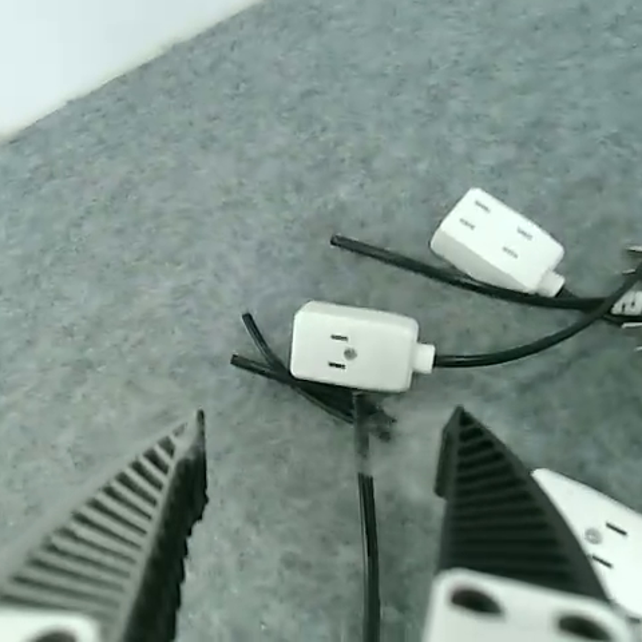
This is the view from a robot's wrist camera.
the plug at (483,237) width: 3.2 cm
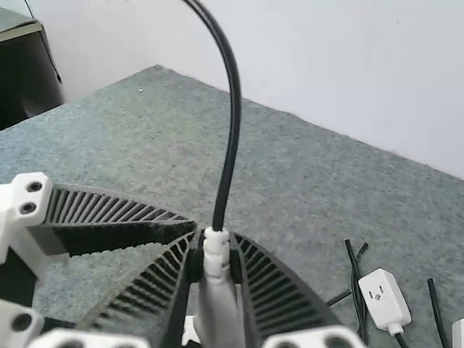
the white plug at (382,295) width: 3.3 cm
